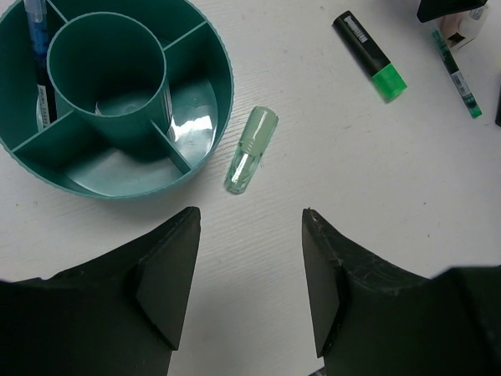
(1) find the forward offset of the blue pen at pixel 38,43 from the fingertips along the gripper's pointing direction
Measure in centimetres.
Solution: About 11.3 cm.
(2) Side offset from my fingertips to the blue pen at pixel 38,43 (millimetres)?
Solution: 137 mm left.
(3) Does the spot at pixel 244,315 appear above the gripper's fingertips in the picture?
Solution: No.
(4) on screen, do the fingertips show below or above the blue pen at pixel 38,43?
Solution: Below.
